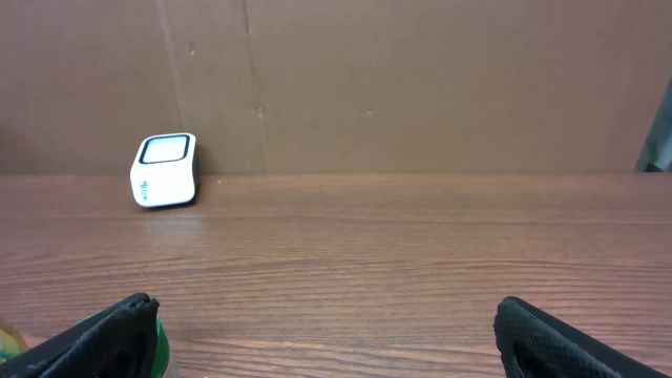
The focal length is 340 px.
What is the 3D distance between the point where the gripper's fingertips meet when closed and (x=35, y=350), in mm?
64

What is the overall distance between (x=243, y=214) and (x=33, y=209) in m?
0.356

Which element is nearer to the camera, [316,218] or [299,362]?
[299,362]

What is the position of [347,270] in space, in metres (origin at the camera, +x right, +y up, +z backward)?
(0.016, -0.094, -0.385)

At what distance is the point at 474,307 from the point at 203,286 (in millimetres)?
281

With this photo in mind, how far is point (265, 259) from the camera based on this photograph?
0.407 m

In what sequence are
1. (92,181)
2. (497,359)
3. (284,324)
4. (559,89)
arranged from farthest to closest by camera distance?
1. (92,181)
2. (559,89)
3. (284,324)
4. (497,359)

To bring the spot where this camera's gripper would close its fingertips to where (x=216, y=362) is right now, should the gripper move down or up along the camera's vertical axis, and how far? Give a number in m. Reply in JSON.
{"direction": "down", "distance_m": 0.112}

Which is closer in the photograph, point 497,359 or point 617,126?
point 497,359

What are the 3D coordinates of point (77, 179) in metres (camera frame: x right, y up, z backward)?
(-0.495, 0.016, -0.654)

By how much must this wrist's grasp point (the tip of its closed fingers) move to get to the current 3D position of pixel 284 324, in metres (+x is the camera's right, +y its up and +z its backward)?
(-0.045, -0.093, -0.222)

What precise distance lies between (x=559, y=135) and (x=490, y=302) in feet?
1.251

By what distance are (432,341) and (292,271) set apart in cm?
16.6

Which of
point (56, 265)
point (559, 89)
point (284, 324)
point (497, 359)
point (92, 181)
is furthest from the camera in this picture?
point (92, 181)

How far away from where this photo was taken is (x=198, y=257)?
0.416 meters

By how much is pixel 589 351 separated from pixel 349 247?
0.363 m

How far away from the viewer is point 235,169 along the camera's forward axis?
0.648 metres

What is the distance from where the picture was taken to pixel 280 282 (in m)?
0.369

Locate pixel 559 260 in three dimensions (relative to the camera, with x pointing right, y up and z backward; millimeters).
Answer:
(258, -84, -386)

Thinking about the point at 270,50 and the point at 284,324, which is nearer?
the point at 284,324

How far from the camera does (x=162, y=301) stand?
350 millimetres

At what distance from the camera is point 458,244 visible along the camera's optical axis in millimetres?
421

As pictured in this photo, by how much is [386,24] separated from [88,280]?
52.1 centimetres

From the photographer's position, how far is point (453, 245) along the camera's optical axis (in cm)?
41.9

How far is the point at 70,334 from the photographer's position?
0.067m

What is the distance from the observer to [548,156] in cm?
58.4

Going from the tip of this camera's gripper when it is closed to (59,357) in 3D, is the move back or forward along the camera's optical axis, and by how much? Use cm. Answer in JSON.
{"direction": "back", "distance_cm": 3.5}
